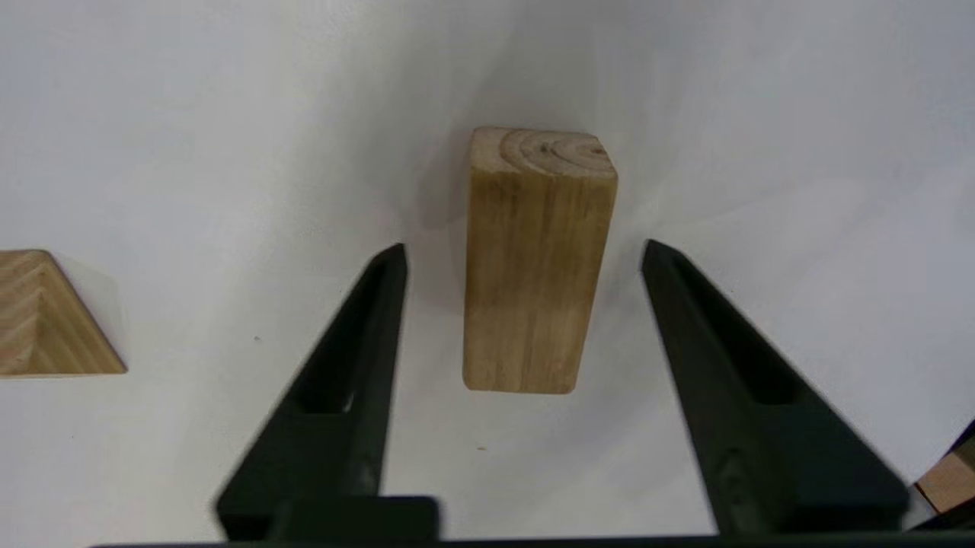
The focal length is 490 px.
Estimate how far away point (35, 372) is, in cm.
13.1
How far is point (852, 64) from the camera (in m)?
0.111
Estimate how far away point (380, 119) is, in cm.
11.8
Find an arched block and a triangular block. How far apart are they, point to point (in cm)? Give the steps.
Arched block: at (537, 259), depth ≈ 10.4 cm
Triangular block: at (45, 316), depth ≈ 13.6 cm
Difference across the image ≈ 13.6 cm
Depth difference = 13.6 - 10.4 = 3.2 cm
Straight-line distance = sqrt(difference across the image^2 + depth difference^2) = sqrt(13.6^2 + 3.2^2) = 14.0 cm
